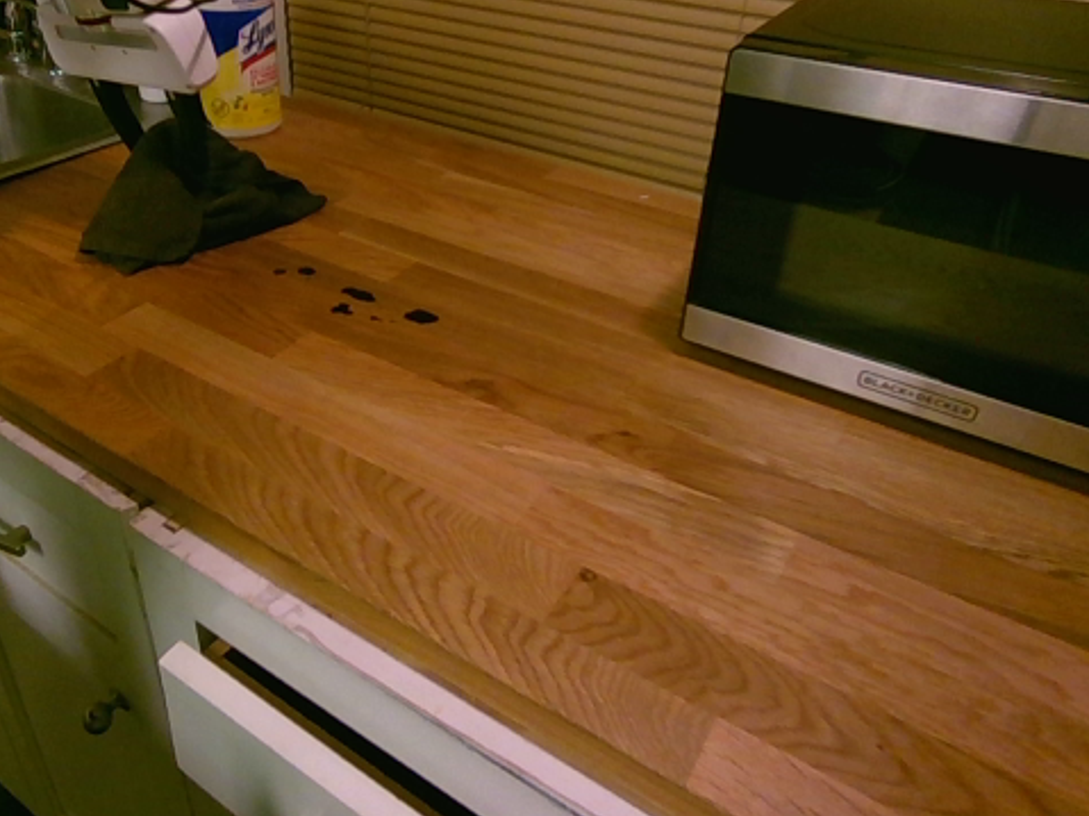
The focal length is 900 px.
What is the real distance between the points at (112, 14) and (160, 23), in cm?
4.9
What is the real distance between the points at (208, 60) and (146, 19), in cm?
6.2
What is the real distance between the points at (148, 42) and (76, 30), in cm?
10.2
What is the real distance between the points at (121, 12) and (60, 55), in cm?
15.8
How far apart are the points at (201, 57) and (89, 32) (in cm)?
12.3
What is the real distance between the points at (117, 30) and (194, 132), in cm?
11.1
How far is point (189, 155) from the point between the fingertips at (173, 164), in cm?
5.6
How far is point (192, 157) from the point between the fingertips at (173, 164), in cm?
5.6
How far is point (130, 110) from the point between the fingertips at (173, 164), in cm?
6.7
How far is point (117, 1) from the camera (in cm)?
73.7
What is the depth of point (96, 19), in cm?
78.3
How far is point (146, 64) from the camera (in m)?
0.79
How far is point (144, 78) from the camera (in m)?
0.81
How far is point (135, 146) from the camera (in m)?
0.91
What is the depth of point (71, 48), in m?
0.85
